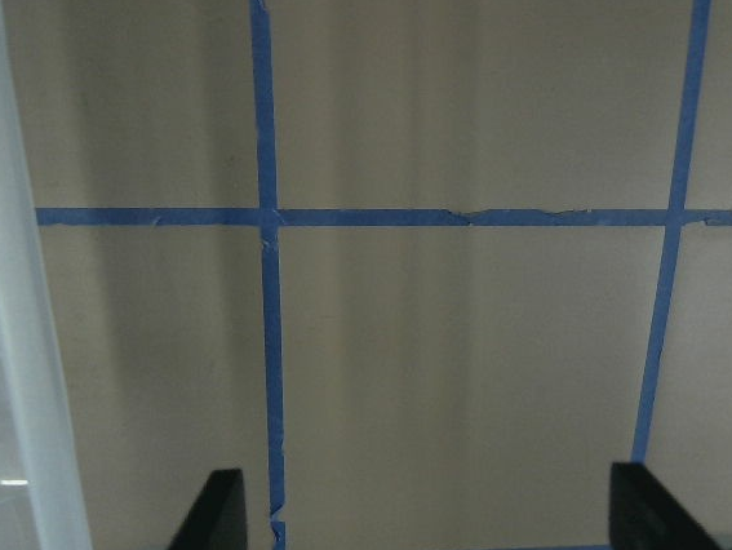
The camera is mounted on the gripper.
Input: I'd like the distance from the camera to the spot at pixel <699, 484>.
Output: 41.0 cm
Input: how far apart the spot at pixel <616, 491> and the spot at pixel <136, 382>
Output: 29.9 cm
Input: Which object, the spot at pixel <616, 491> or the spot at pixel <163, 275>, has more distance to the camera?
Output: The spot at pixel <163, 275>
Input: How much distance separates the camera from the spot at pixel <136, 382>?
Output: 36.6 cm
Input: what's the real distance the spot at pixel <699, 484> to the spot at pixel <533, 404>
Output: 13.9 cm
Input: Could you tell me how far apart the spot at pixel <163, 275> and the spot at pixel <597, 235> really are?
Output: 25.4 cm
